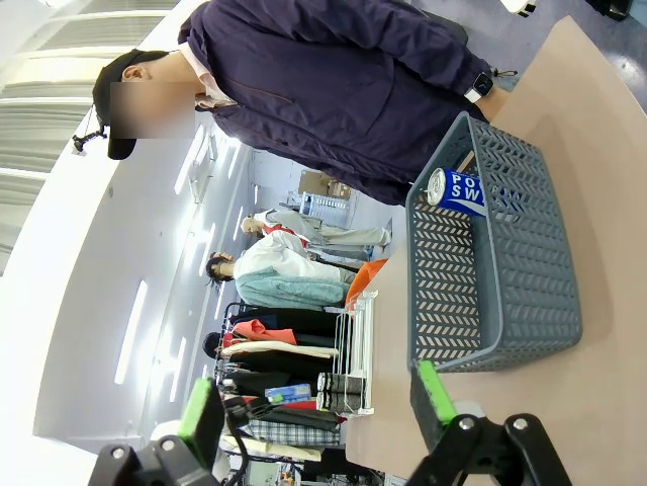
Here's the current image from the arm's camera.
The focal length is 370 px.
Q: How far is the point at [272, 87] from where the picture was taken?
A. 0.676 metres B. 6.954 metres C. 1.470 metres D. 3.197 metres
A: A.
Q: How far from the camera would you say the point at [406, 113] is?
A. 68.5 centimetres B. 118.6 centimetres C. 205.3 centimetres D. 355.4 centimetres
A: A.
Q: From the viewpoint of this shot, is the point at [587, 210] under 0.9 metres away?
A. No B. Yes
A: B.
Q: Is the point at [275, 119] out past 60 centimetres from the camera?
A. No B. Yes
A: B.
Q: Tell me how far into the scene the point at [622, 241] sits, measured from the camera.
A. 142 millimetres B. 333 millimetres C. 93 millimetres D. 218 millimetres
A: B.
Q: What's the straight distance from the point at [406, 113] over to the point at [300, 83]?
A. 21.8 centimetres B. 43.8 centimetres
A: A.
